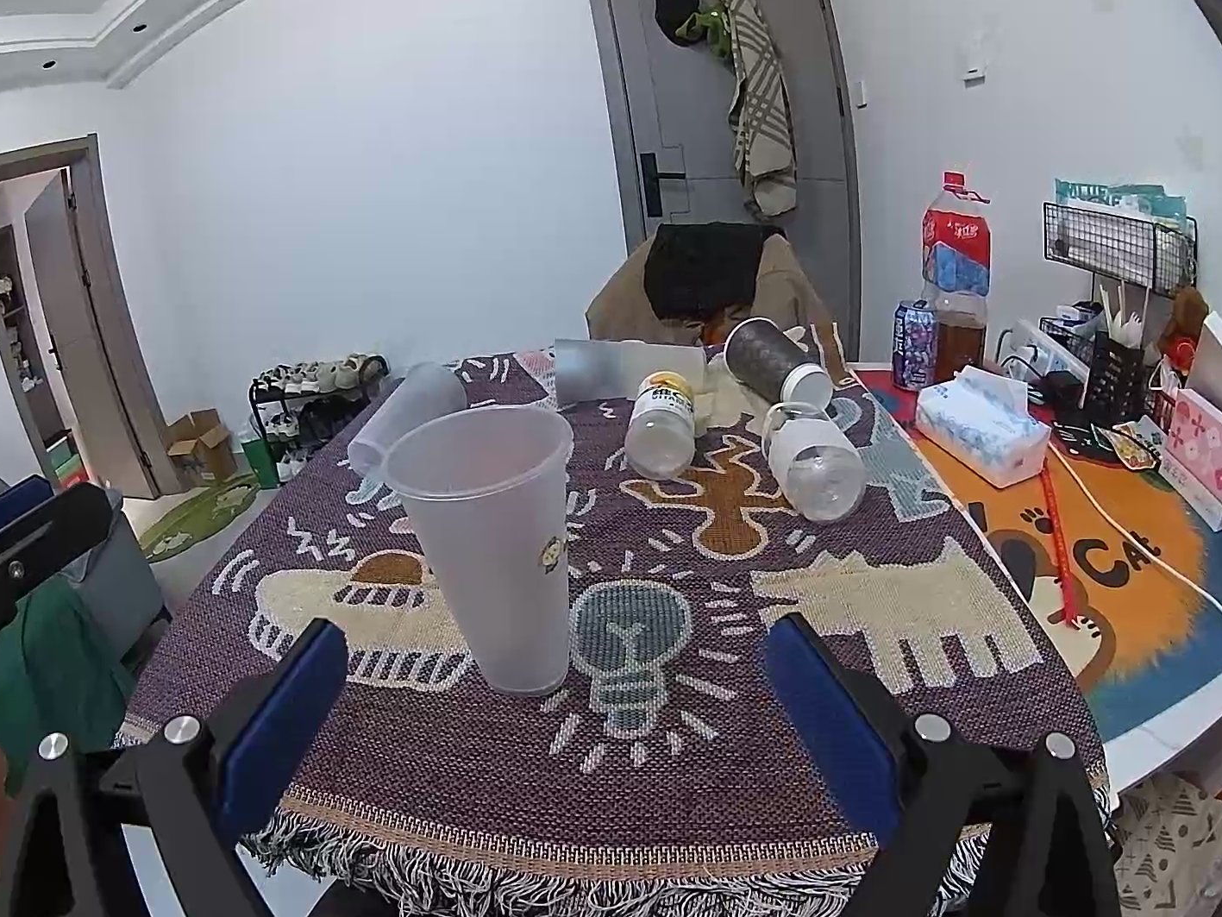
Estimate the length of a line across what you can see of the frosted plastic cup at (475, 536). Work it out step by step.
Real span ≈ 13.9 cm
Edge pixels: (474, 659), (478, 408)
Apparent span = √((478 − 474)² + (659 − 408)²) = 251 px
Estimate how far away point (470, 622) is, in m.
0.26
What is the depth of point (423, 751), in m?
0.27
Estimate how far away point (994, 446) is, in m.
0.37
